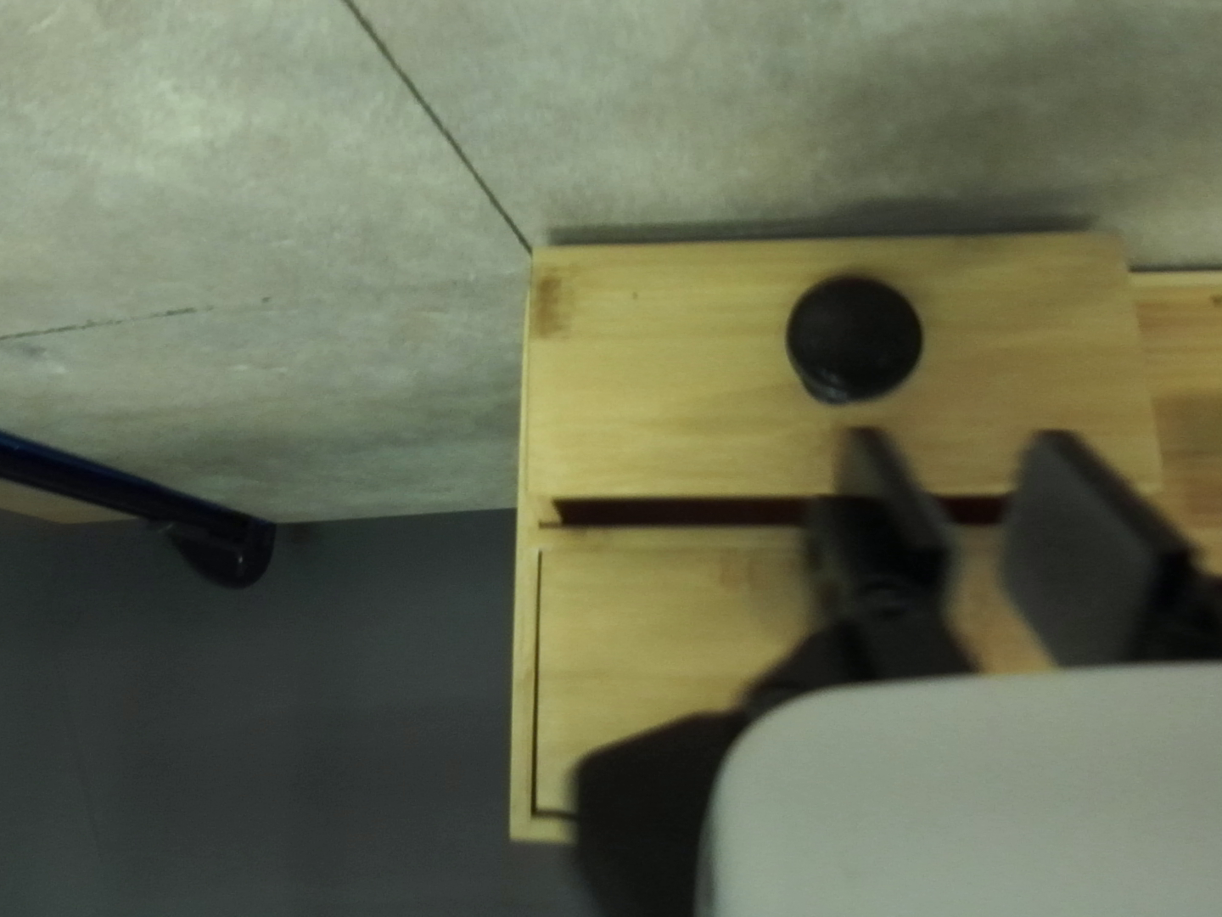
Could a parallel gripper set to 20 mm close around the round black knob at 854,336?
=> no
